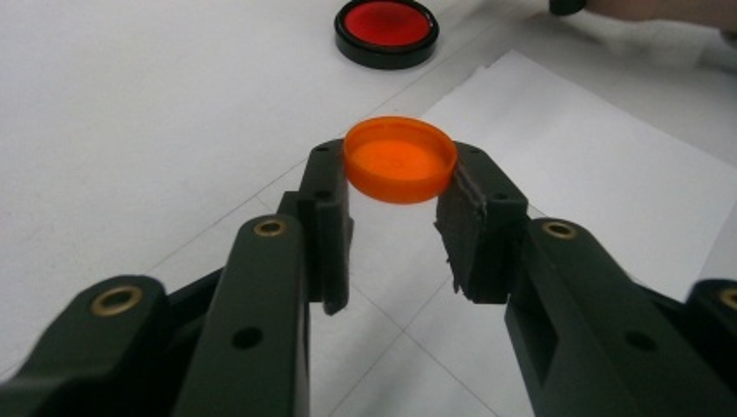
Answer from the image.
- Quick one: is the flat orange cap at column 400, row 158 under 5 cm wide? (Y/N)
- Y
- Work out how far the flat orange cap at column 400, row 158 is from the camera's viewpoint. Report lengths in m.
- I'd estimate 0.112 m.
